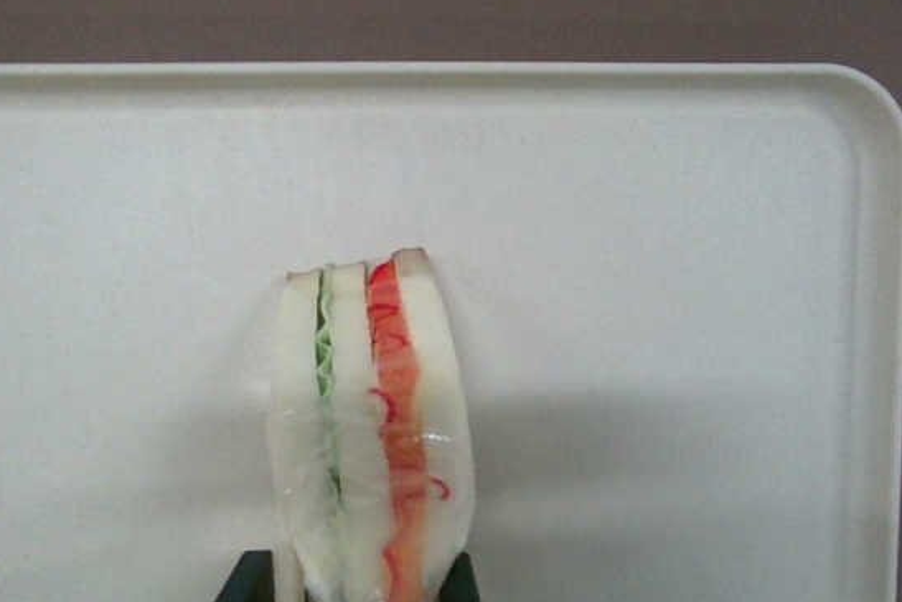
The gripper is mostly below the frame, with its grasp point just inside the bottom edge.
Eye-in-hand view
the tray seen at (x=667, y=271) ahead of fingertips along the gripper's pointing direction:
6.7 cm
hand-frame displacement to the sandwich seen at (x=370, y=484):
0.3 cm right, 2.9 cm up and 0.8 cm back
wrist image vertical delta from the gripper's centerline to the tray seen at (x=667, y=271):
7.9 cm up
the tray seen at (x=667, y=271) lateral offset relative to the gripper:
10.1 cm right
